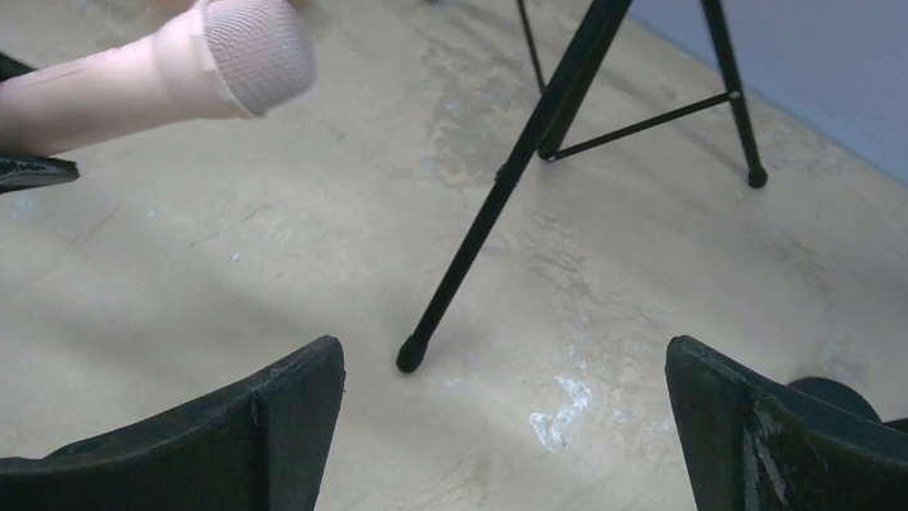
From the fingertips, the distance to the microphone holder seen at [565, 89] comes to 0.221 m.
